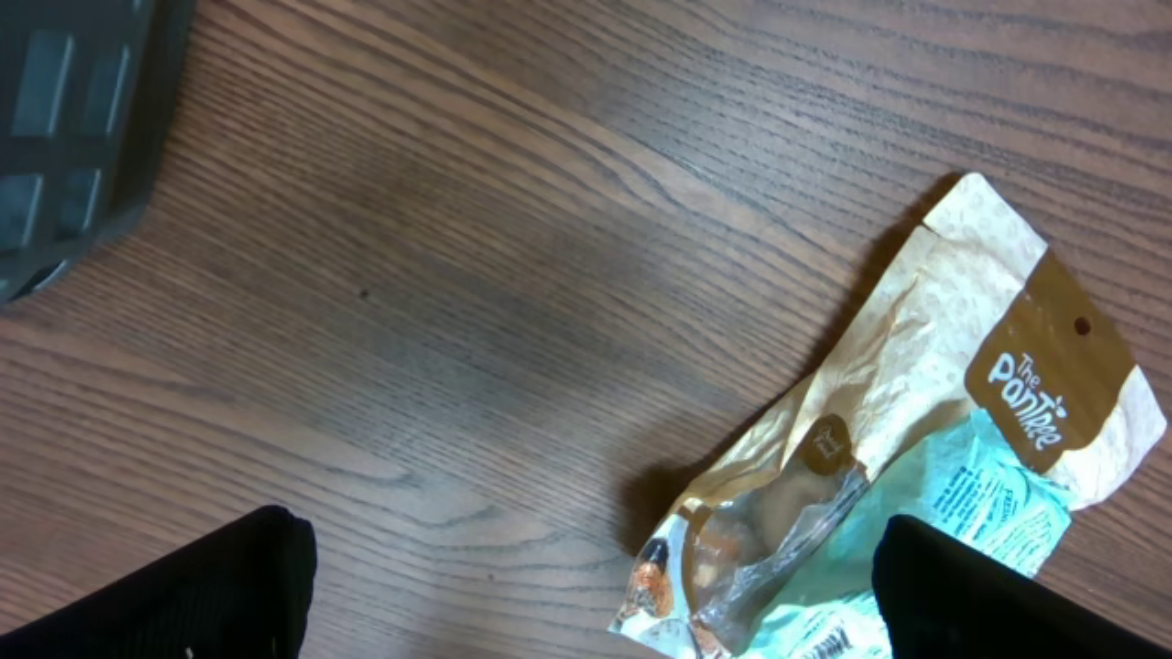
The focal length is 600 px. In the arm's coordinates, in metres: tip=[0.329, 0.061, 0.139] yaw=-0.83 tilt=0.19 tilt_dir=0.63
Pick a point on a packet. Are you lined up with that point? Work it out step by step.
Packet: at (978, 332)
Going straight down, the gripper lands at: (577, 319)
Gap right in the image ≈ 0.149 m
Gap up in the image ≈ 0.001 m
Image right, in the arm's axes = (cos(yaw), sin(yaw)) = (cos(-0.83), sin(-0.83)) = (0.675, -0.738)
Image up, in the arm's axes = (-sin(yaw), cos(yaw)) = (0.738, 0.675)
Move = gap right · image right + gap up · image up = 0.149 · (0.675, -0.738) + 0.001 · (0.738, 0.675) = (0.101, -0.109) m
New position = tip + move = (0.329, 0.061) + (0.101, -0.109) = (0.430, -0.048) m
Length of the move = √(0.101² + (-0.109)²) = 0.149 m
Lined up (within 0.02 m)? 0.149 ≥ 0.02, so no
